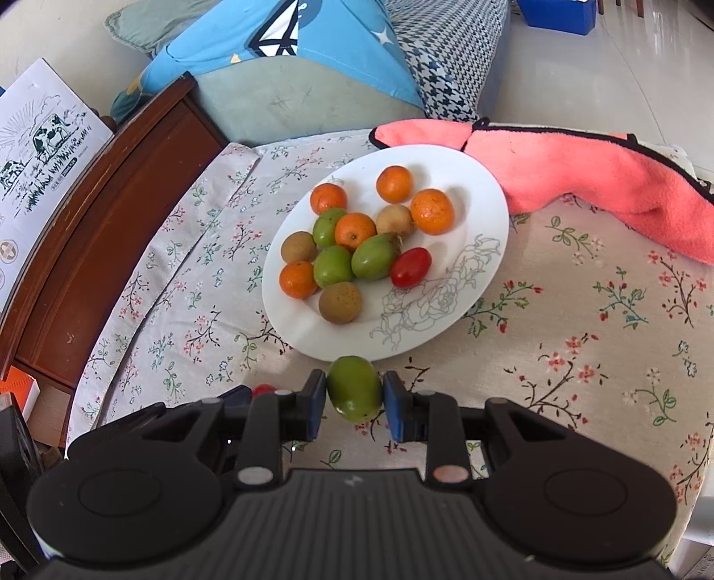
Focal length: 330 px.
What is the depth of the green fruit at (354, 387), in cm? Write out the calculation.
Physical span ~ 2.7 cm
Endpoints: (354, 356), (354, 421)
Span in pixels = 421 - 356 = 65 px
Distance = focal length * physical span / span in pixels = 330 * 2.7 / 65 = 13.7 cm
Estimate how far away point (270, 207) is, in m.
0.366
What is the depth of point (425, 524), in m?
0.044
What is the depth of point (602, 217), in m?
0.191
